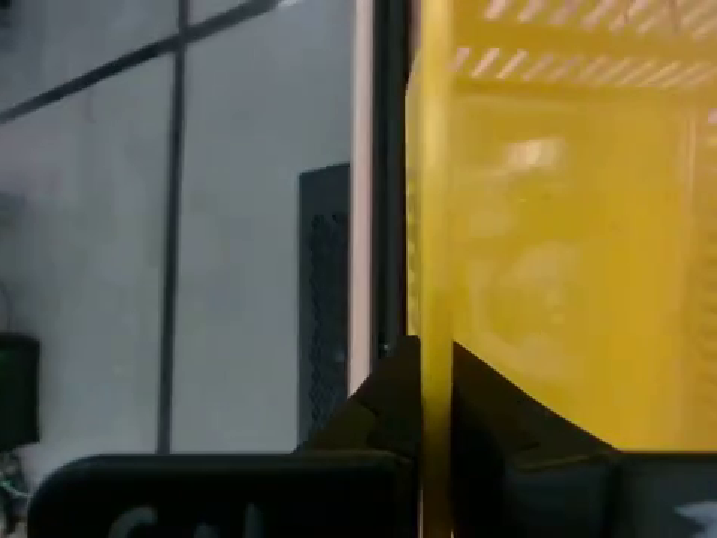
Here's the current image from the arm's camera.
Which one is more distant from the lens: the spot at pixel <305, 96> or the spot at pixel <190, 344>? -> The spot at pixel <190, 344>.
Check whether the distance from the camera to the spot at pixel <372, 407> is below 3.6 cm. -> No.
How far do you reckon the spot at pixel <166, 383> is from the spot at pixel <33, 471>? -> 105 cm.
